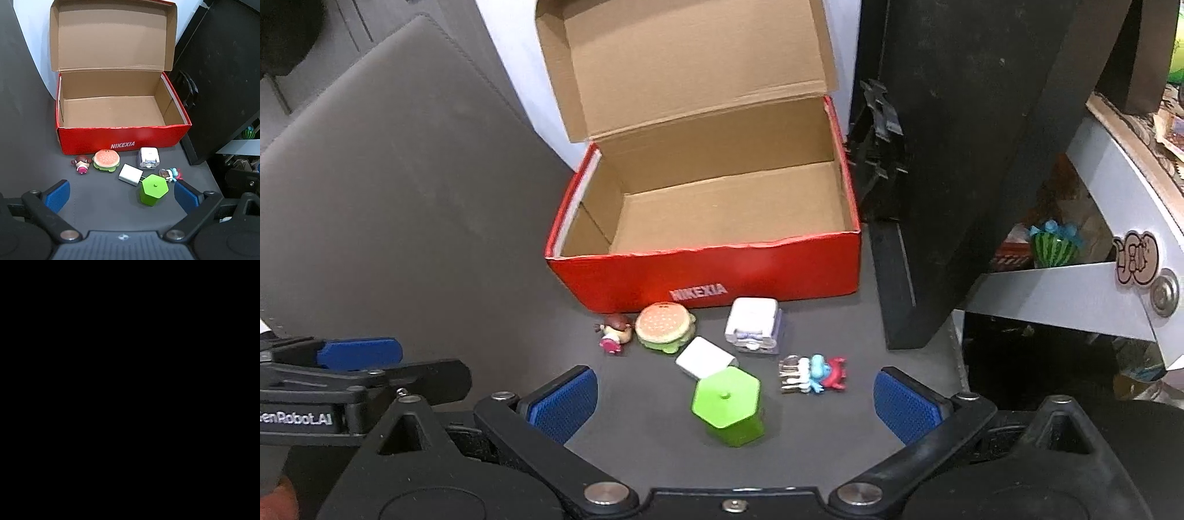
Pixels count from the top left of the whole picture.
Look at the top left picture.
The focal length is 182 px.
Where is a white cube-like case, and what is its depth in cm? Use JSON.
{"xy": [148, 158], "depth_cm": 43.0}
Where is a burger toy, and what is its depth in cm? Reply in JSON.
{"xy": [106, 160], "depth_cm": 41.5}
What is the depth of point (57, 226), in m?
0.067
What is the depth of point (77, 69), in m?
0.481
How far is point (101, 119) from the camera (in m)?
0.508
